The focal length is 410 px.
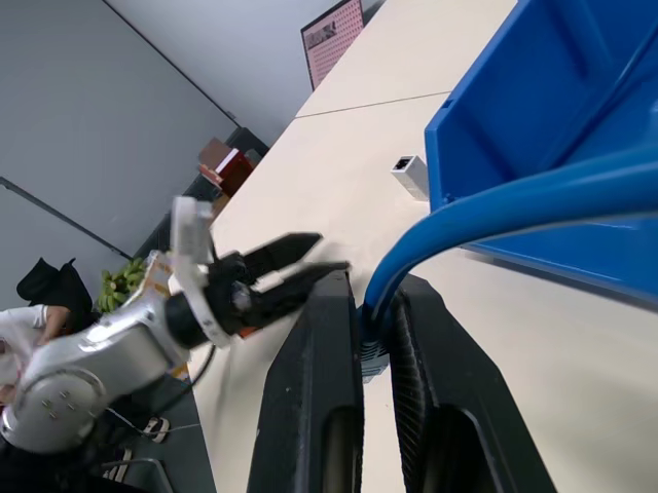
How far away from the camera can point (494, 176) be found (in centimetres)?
22.7

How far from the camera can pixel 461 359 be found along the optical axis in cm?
6.5

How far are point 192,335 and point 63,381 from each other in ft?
0.29

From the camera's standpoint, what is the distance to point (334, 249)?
370 mm

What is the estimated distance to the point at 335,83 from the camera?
660 mm

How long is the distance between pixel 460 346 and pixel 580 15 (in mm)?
230

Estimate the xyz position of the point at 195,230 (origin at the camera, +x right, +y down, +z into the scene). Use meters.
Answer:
(-0.086, -0.011, 0.270)

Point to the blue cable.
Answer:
[535, 196]

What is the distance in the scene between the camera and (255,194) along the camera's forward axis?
2.073ft

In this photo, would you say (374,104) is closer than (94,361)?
No

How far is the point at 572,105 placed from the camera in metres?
0.23

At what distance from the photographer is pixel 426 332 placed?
7.0 cm

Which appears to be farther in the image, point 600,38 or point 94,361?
point 94,361

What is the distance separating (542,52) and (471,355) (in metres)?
0.21

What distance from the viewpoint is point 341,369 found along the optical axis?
0.06 metres

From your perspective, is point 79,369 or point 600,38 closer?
point 600,38

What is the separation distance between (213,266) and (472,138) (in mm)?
198

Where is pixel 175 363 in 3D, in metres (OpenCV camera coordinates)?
(-0.113, 0.088, 0.305)
